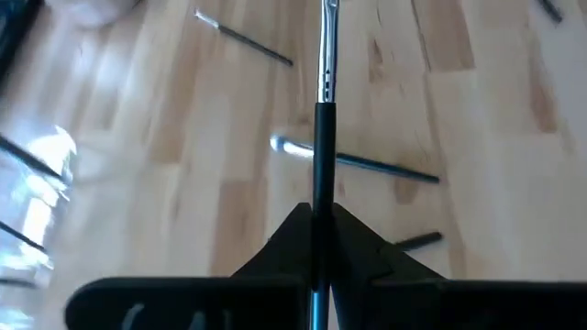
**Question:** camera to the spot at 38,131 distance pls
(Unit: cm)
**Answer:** 33.3 centimetres

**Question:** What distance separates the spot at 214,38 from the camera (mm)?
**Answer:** 327 millimetres

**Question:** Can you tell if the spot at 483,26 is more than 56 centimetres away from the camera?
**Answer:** no

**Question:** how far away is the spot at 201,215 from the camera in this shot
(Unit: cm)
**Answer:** 25.1 centimetres

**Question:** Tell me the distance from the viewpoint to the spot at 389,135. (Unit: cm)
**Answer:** 24.2 centimetres

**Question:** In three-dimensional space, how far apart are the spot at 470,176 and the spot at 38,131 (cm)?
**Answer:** 43.9 centimetres

